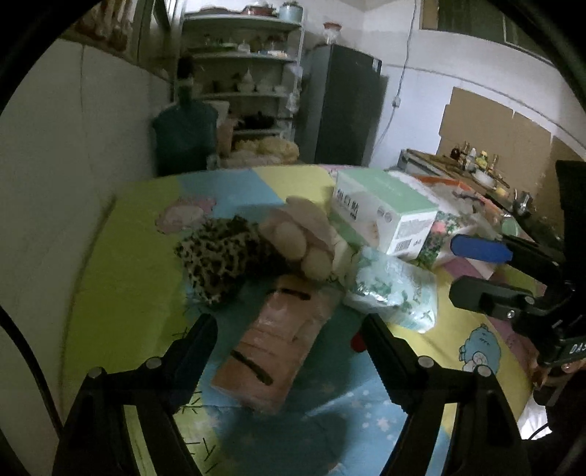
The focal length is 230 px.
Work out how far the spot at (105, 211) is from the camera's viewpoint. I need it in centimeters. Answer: 25 centimetres
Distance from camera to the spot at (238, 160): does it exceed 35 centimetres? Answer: Yes
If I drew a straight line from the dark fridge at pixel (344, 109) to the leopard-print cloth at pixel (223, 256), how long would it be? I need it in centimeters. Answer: 205 centimetres
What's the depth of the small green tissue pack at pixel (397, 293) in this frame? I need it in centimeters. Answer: 15 centimetres
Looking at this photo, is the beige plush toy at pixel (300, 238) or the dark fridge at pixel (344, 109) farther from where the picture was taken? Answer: The dark fridge
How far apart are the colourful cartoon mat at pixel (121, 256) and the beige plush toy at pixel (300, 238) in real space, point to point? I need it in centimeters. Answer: 18 centimetres
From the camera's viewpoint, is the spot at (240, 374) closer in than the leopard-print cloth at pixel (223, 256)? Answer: Yes
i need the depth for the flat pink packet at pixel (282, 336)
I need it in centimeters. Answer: 12 centimetres
